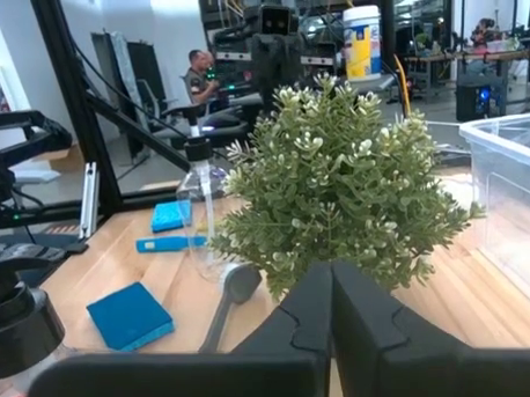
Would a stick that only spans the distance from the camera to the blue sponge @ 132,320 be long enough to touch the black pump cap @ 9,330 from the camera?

Yes

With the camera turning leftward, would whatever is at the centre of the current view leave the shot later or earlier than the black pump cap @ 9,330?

Earlier

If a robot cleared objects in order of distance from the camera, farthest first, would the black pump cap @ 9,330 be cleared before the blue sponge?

No

